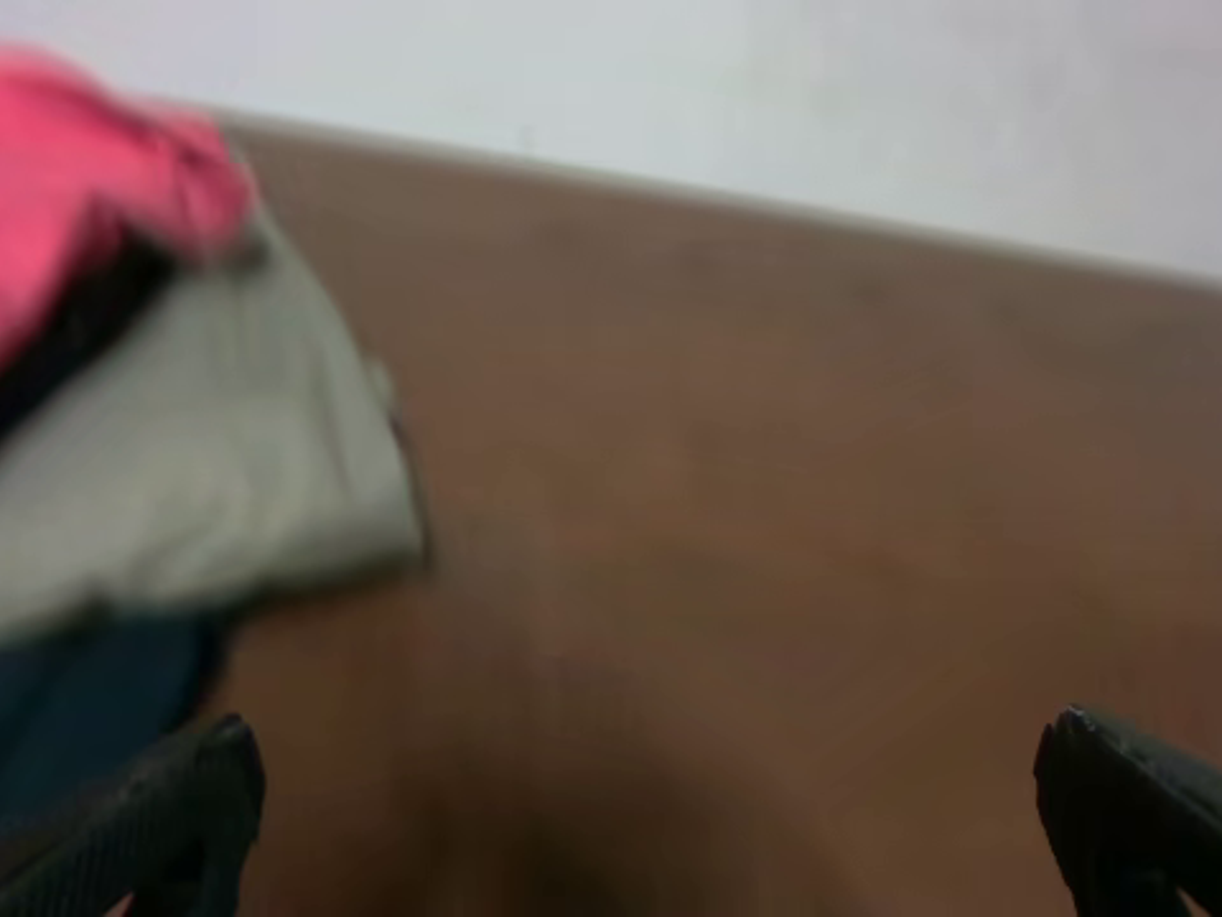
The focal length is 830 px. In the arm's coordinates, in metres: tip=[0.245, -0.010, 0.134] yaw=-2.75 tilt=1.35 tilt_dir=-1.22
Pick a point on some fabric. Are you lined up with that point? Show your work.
Fabric: at (197, 485)
Where the gripper would land if lowered vertically: below the image
Error right in the image ≈ -0.108 m
Error up in the image ≈ 0.113 m
Image right, in the arm's axes = (cos(yaw), sin(yaw)) = (cos(-2.75), sin(-2.75)) = (-0.924, -0.382)
Image up, in the arm's axes = (-sin(yaw), cos(yaw)) = (0.382, -0.924)
Move = error right × image right + error up × image up = -0.108 × (-0.924, -0.382) + 0.113 × (0.382, -0.924) = (0.143, -0.063) m
Target = tip + move = (0.245, -0.010) + (0.143, -0.063) = (0.388, -0.073) m
Distance to move = √(0.143² + (-0.063)²) = 0.156 m
Lined up (within 0.02 m)? 0.156 ≥ 0.02, so no
